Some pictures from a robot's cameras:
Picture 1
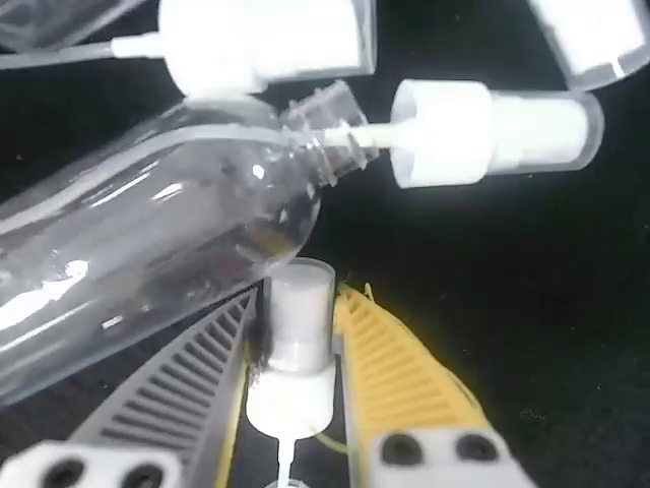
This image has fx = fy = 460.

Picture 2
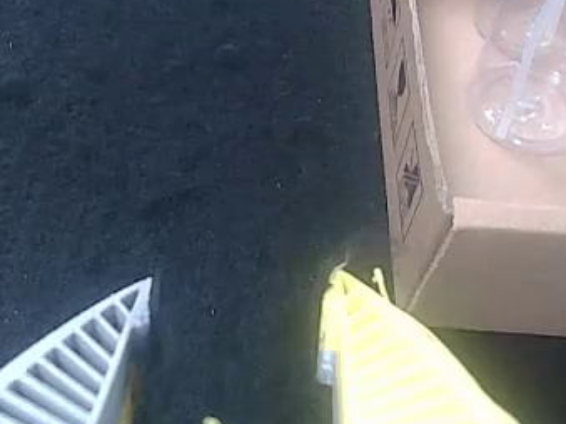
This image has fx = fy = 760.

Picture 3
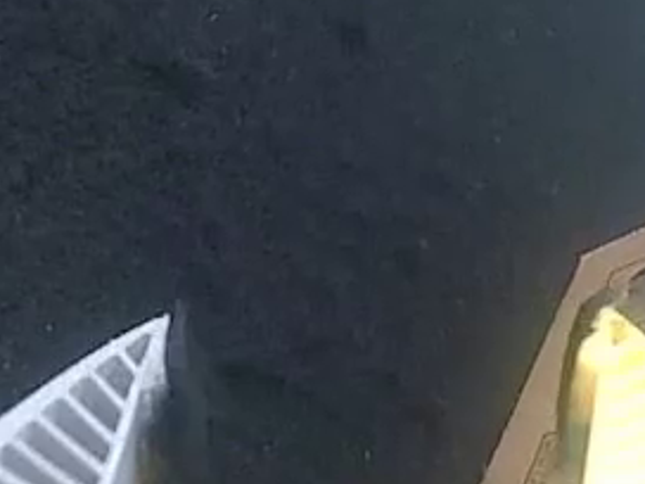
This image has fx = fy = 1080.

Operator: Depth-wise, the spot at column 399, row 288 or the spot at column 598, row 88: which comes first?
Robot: the spot at column 399, row 288
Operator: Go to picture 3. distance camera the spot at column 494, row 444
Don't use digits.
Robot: twenty-five centimetres
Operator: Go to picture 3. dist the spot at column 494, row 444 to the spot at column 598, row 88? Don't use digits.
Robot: fourteen centimetres
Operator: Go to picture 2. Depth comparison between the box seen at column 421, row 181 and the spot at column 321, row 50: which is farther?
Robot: the spot at column 321, row 50
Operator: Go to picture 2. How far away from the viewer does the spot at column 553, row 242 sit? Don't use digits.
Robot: seventeen centimetres
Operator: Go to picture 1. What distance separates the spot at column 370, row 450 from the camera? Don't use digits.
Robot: eight centimetres
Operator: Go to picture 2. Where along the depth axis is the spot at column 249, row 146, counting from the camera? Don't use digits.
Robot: twenty-three centimetres
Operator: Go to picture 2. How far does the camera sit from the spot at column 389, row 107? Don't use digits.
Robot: twenty-two centimetres
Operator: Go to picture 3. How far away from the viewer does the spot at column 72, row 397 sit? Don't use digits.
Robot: eleven centimetres
